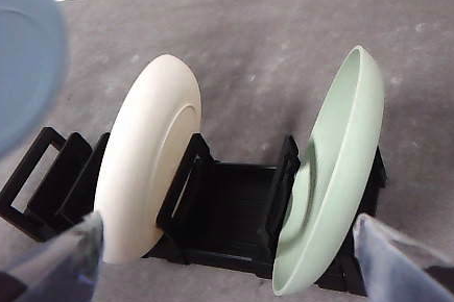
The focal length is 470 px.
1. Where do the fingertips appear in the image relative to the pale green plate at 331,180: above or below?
below
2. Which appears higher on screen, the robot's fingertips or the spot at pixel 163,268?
the robot's fingertips
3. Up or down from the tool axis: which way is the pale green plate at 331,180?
down
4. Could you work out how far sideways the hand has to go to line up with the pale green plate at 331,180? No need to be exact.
right 6 cm
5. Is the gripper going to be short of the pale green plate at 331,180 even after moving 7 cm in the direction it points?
yes
